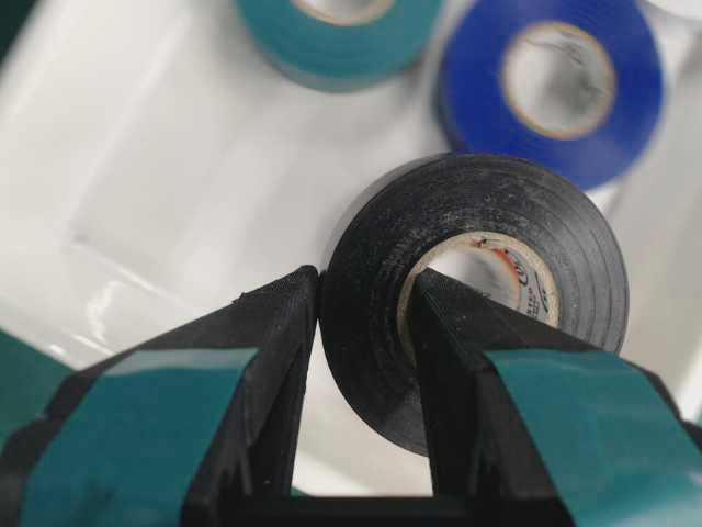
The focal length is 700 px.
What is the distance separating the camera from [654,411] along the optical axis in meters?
0.087

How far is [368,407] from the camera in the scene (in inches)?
5.75

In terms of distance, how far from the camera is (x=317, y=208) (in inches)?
9.30

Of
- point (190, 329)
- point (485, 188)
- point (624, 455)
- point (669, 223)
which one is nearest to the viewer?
point (624, 455)

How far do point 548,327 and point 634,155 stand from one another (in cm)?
13.7

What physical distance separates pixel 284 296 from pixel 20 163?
0.351 ft

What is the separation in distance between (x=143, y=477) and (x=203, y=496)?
0.64 inches

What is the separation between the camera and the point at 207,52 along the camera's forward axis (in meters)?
0.232

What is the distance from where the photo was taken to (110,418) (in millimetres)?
92

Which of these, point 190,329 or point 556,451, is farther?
point 190,329

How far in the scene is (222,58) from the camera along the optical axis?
0.233 meters

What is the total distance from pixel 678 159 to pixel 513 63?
0.068 meters

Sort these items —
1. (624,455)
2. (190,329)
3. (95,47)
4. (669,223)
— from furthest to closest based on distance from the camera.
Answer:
(669,223)
(95,47)
(190,329)
(624,455)

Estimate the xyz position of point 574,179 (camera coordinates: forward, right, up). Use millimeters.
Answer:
(226, 76, 26)

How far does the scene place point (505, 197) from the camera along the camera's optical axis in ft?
0.471

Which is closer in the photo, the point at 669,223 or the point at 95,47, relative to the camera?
the point at 95,47

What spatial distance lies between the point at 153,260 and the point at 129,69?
0.062 m

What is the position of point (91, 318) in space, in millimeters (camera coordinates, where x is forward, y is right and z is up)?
(228, -81, -20)

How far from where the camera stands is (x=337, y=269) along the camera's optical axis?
14.4cm

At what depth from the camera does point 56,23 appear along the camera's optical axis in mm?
187

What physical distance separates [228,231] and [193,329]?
11.8 centimetres

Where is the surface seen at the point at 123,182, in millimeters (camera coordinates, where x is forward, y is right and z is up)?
(230, -71, 25)

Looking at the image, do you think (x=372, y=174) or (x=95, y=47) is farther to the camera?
(x=372, y=174)
